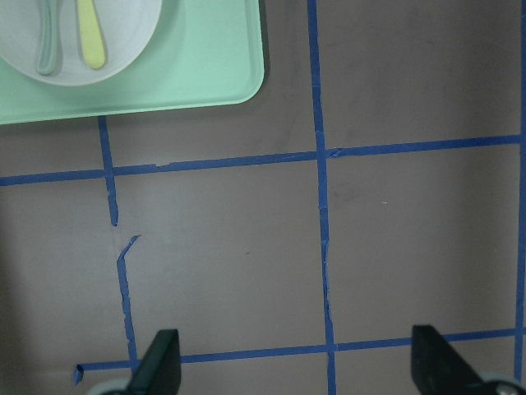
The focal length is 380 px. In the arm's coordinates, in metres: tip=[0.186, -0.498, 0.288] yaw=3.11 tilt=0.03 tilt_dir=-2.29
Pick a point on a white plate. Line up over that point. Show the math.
White plate: at (128, 20)
Where the gripper would land: (272, 228)
Error right in the picture ~ -0.150 m
Error up in the picture ~ 0.230 m
Picture right, in the arm's axes = (cos(yaw), sin(yaw)) = (cos(3.11), sin(3.11)) = (-1.000, 0.032)
Picture up, in the arm's axes = (-sin(yaw), cos(yaw)) = (-0.032, -1.000)
Move = error right * picture right + error up * picture up = -0.150 * (-1.000, 0.032) + 0.230 * (-0.032, -1.000) = (0.143, -0.235) m
New position = tip + move = (0.186, -0.498) + (0.143, -0.235) = (0.329, -0.733) m
Distance to move = sqrt(0.143**2 + (-0.235)**2) = 0.275 m
Lined up before the move (within 0.02 m)? 0.275 >= 0.02, so no
